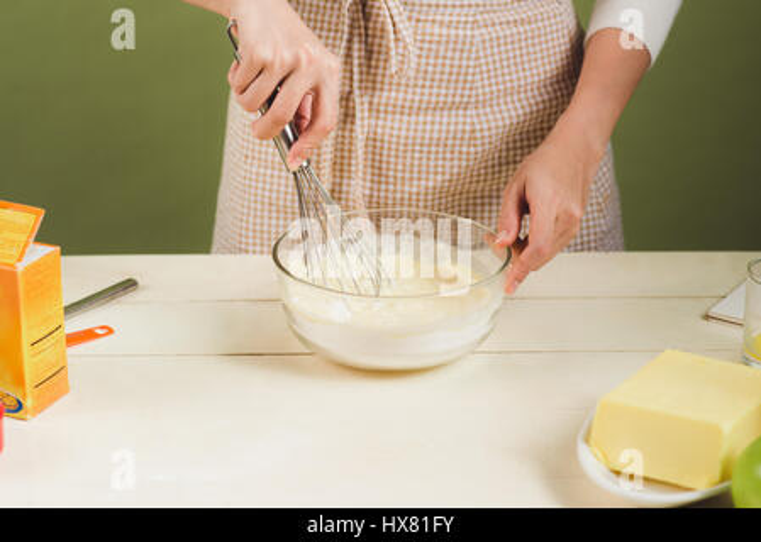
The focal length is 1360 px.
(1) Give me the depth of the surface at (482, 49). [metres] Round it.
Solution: 1.49 m
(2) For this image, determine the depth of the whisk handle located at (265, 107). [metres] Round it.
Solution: 1.20 m
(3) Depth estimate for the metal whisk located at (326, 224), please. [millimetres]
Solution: 1229 mm
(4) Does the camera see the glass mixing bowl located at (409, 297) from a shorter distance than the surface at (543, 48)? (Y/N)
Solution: Y
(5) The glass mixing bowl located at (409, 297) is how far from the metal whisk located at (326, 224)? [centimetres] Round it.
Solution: 18 cm
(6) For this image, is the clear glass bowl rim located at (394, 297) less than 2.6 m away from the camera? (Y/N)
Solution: Y
